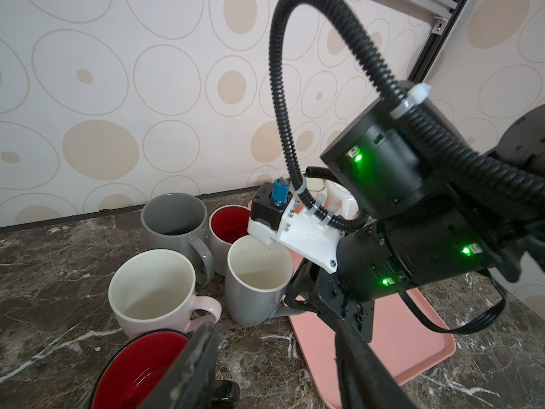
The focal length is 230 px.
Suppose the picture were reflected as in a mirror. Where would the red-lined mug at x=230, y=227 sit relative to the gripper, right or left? right
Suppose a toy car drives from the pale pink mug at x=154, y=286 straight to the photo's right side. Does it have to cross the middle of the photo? yes
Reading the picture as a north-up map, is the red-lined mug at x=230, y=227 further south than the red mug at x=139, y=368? no
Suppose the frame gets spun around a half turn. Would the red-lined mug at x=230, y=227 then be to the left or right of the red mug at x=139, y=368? left
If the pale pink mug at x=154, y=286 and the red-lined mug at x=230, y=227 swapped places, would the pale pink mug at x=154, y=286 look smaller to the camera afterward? yes
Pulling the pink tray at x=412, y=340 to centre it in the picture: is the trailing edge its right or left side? right
